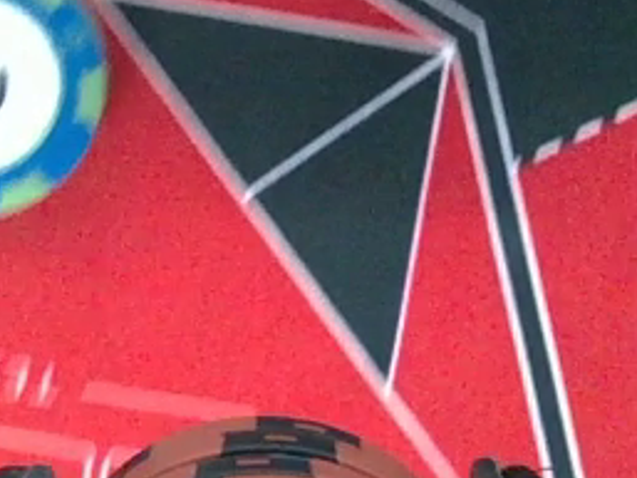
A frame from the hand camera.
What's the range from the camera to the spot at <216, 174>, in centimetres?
16.1
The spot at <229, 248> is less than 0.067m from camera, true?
nope
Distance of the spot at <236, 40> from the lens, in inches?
6.3
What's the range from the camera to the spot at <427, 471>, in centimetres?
17.0
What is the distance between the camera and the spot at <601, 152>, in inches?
6.6
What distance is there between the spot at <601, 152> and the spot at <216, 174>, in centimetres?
6.5
